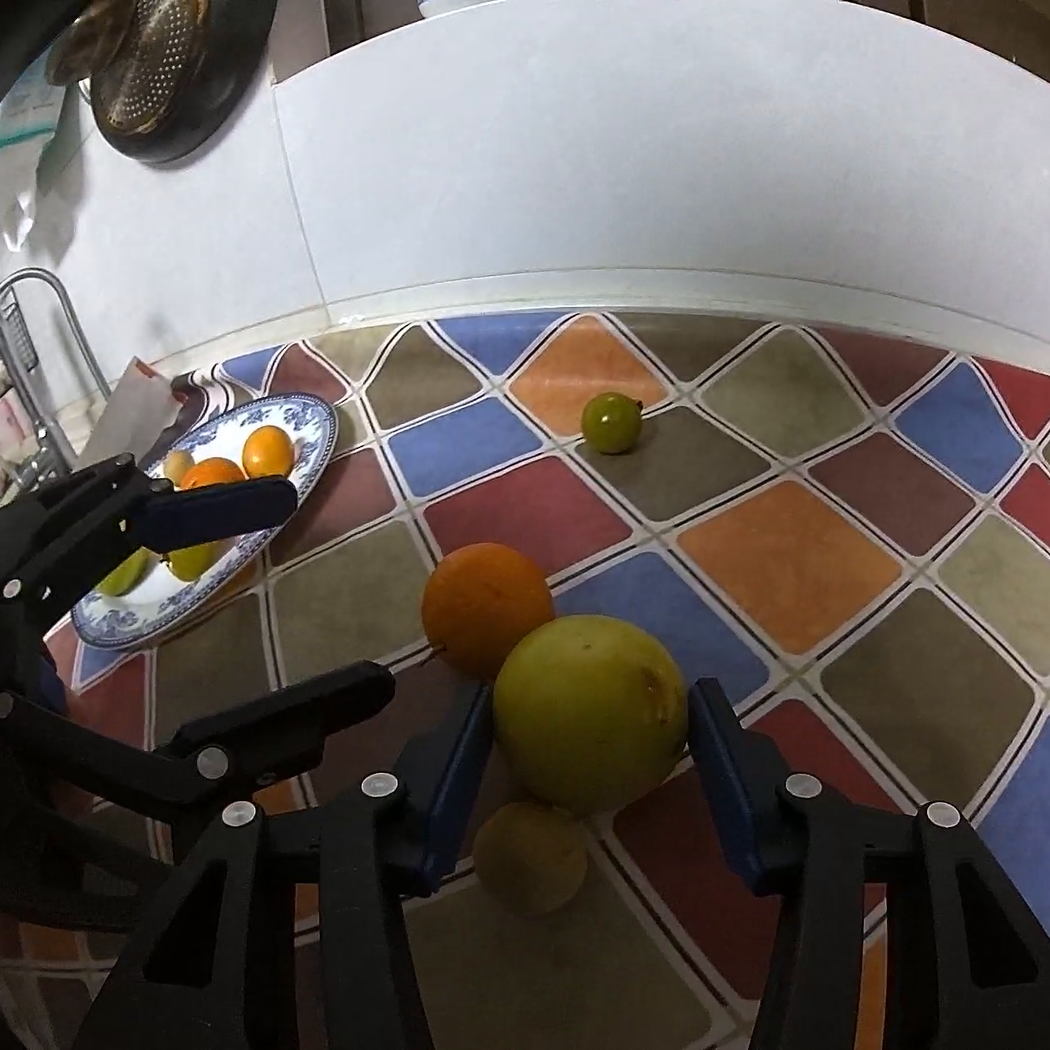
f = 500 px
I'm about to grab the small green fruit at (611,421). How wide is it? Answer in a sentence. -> To grasp the small green fruit at (611,421), the gripper must open about 28mm.
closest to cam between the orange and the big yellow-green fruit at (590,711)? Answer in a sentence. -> Between the orange and the big yellow-green fruit at (590,711), the one closer to the camera is the big yellow-green fruit.
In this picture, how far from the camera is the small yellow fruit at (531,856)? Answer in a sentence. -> From the lens, the small yellow fruit at (531,856) is about 96mm away.
